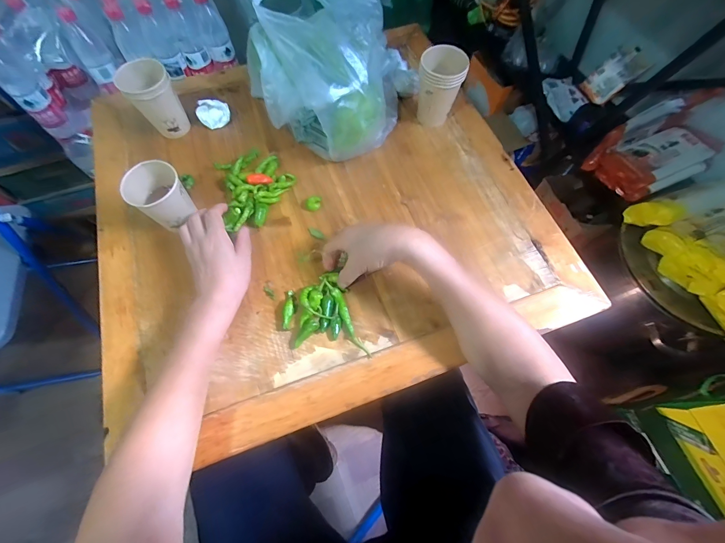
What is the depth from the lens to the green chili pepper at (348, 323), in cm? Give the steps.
Edge pixels: (326, 280), (369, 356)
Physical size across the line of sight ≈ 11.6 cm
Size in the image = sqrt((369 - 326)^2 + (356 - 280)^2) = 87 px
Focal length ≈ 320 px
Distance = focal length * physical size / size in the image = 320 * 11.6 / 87 = 42.7 cm
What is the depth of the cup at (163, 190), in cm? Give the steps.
Edge pixels: (132, 166), (185, 221)
Physical size across the line of sight ≈ 11.1 cm
Size in the image = sqrt((185 - 132)^2 + (221 - 166)^2) = 76 px
Distance = focal length * physical size / size in the image = 320 * 11.1 / 76 = 46.7 cm
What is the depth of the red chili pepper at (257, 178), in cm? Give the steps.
Edge pixels: (245, 179), (272, 178)
Physical size across the line of sight ≈ 4.2 cm
Size in the image = sqrt((272 - 245)^2 + (179 - 178)^2) = 27 px
Distance = focal length * physical size / size in the image = 320 * 4.2 / 27 = 49.8 cm
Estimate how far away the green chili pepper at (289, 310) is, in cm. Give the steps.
Edge pixels: (292, 291), (283, 330)
Physical size across the line of sight ≈ 5.5 cm
Size in the image = sqrt((292 - 283)^2 + (330 - 291)^2) = 40 px
Distance = focal length * physical size / size in the image = 320 * 5.5 / 40 = 44.0 cm
